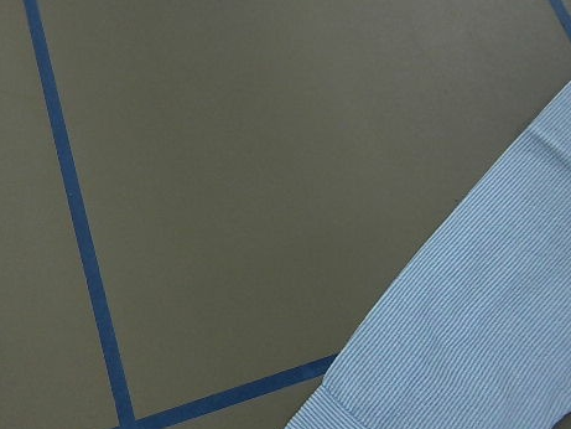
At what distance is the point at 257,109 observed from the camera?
16.84 inches

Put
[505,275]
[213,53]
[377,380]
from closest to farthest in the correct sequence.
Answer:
1. [377,380]
2. [505,275]
3. [213,53]

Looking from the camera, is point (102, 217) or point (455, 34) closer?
point (102, 217)

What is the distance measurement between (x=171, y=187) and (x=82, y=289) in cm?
9.2

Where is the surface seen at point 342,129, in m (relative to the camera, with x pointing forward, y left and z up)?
(0.426, -0.042, 0.063)

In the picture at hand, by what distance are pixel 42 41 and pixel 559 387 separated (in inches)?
17.38

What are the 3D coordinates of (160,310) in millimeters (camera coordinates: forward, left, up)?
(383, 83, -64)

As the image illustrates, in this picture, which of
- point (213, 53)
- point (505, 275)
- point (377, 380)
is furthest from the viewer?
point (213, 53)

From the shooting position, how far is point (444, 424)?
369 millimetres

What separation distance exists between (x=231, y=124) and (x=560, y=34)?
27.0cm

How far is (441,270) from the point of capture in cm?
39.6

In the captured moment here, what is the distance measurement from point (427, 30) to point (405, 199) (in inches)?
5.56

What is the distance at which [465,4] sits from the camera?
461mm

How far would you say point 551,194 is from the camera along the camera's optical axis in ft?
1.373

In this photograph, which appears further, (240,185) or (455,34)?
(455,34)

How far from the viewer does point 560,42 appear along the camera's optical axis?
45.6 centimetres

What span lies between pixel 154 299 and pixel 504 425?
24.0cm

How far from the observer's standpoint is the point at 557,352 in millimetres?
385

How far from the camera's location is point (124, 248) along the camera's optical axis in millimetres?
394

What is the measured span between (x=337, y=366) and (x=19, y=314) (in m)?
0.213

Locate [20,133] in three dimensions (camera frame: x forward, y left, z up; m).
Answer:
(0.414, 0.192, 0.059)

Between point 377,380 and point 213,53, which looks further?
point 213,53

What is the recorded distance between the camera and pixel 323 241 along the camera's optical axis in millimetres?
402
